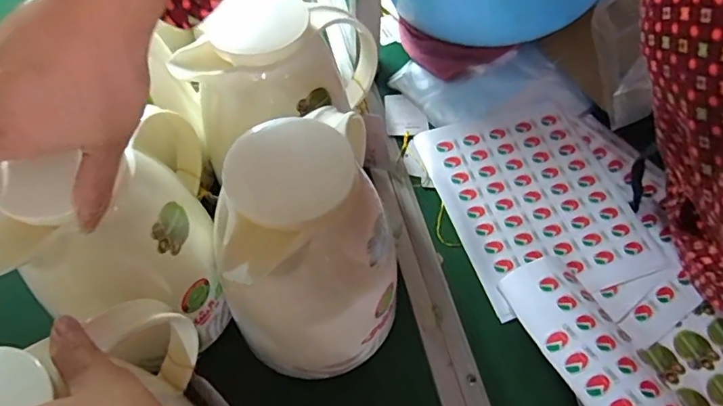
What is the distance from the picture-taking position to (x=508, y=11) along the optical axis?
2.135 feet

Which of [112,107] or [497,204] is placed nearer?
[112,107]

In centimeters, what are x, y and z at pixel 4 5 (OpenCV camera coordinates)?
(-50.8, -28.1, 74.6)

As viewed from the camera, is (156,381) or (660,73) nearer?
(660,73)

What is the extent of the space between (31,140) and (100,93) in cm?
4.9

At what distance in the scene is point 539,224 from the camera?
0.541m

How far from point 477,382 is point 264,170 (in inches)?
10.56

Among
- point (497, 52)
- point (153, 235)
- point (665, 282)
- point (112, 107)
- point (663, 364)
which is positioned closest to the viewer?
point (112, 107)

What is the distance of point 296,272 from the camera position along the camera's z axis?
331 millimetres

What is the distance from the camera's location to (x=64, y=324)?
284mm

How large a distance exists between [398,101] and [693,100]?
389 millimetres

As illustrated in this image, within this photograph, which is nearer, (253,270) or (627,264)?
(253,270)

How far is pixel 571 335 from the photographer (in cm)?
43.2

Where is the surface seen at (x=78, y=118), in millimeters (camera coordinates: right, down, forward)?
(-158, -47, 292)

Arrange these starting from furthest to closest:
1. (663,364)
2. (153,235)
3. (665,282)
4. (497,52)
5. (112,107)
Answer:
(497,52)
(665,282)
(663,364)
(153,235)
(112,107)

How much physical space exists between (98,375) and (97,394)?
0.017m

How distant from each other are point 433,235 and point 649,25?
28.1 cm

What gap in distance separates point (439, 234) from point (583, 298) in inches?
5.84

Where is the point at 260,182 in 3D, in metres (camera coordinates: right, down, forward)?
(-0.062, -0.013, 0.324)

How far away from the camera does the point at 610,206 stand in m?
0.550

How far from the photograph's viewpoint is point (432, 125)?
2.017 feet

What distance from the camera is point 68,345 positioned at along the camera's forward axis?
271mm

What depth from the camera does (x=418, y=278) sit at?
0.511 metres
